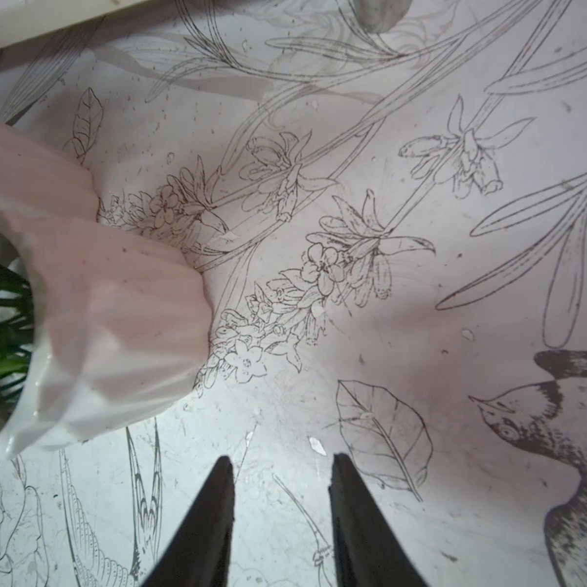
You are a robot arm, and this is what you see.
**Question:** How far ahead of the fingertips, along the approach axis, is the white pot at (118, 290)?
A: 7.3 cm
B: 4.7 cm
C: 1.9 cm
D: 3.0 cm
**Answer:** B: 4.7 cm

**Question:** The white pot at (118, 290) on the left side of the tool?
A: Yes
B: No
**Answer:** A: Yes

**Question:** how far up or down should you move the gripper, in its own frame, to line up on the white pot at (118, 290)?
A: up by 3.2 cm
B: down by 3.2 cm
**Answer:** A: up by 3.2 cm

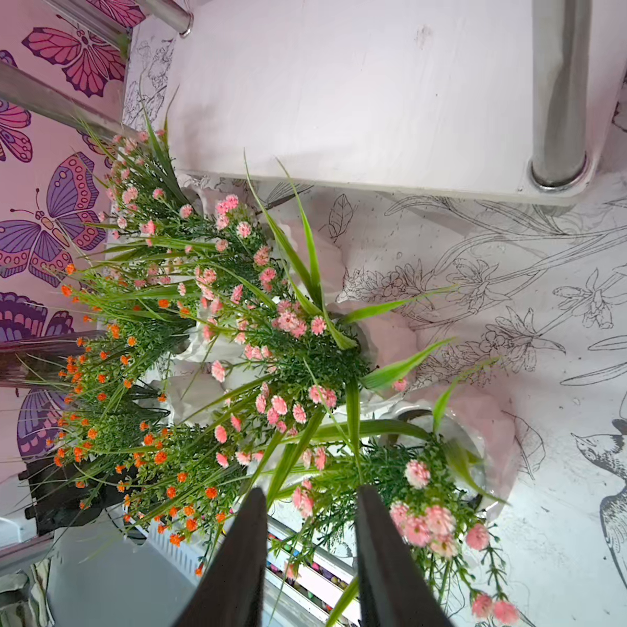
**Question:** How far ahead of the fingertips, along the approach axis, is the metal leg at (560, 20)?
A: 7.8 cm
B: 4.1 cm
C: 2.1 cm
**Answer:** A: 7.8 cm

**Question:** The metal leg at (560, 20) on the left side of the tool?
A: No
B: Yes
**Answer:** A: No

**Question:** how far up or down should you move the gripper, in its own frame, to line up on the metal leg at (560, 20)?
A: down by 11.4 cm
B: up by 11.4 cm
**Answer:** B: up by 11.4 cm

